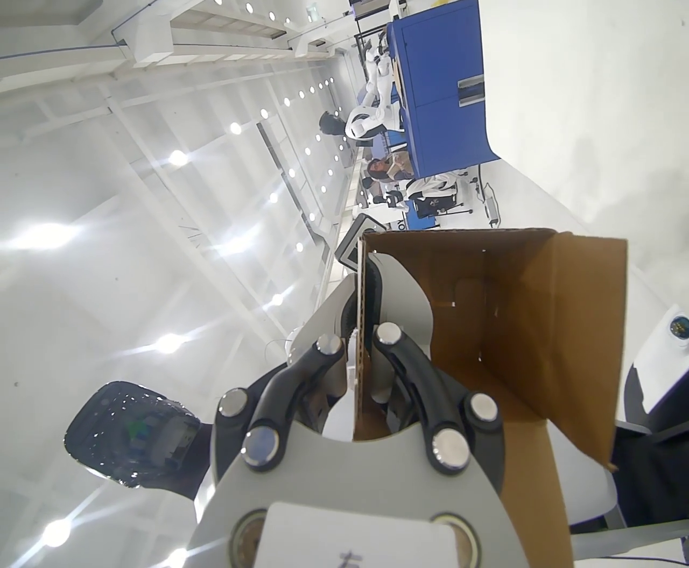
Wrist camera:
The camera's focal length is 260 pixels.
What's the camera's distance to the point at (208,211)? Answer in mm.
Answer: ~4367 mm
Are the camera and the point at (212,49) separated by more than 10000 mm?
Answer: No
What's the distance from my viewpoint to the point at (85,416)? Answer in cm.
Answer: ~41.4 cm
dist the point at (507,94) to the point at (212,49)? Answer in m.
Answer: ~5.910 m
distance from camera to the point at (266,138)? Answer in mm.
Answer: ~5674 mm
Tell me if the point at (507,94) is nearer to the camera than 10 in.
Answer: No
